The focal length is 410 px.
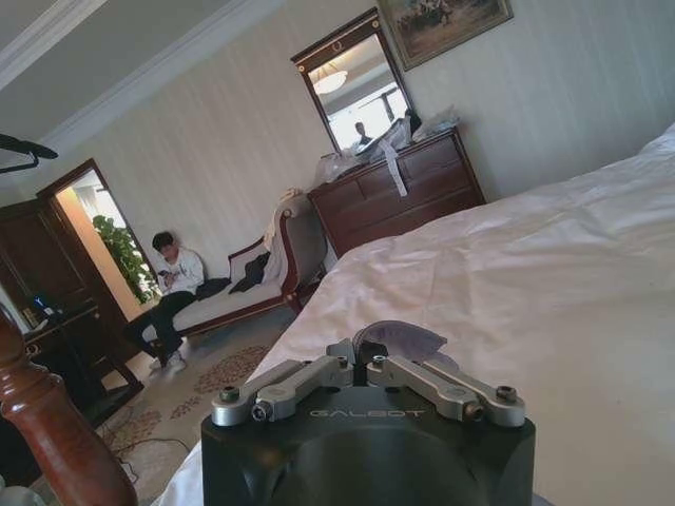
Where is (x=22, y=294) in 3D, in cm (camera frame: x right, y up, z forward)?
(-300.3, -37.6, 394.9)

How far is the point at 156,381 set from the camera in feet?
11.344

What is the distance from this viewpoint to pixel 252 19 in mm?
3337

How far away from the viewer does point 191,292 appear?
4031 millimetres

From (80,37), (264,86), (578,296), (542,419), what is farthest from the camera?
(264,86)

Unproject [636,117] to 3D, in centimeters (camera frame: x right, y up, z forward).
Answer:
(211.4, 96.6, 284.7)

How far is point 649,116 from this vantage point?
282.5 cm

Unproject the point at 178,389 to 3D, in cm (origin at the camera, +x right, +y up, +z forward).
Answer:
(-113.3, -98.4, 301.5)

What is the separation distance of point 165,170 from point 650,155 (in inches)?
151.90

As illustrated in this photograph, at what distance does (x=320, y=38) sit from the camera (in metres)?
3.253

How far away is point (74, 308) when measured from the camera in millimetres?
3214

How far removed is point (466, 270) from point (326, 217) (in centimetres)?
230.6

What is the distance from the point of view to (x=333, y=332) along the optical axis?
92.1 centimetres

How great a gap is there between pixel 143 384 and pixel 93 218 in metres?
2.510

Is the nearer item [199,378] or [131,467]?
[131,467]

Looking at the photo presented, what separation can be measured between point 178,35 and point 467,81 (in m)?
2.372

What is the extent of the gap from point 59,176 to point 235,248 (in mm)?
2165

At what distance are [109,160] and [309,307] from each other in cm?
386.6

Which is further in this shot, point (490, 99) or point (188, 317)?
point (188, 317)

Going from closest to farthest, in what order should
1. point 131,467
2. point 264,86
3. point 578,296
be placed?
point 578,296 → point 131,467 → point 264,86

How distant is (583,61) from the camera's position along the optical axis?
283.4 cm

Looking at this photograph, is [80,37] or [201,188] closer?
[80,37]

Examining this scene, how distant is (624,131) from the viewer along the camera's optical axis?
2.891 meters
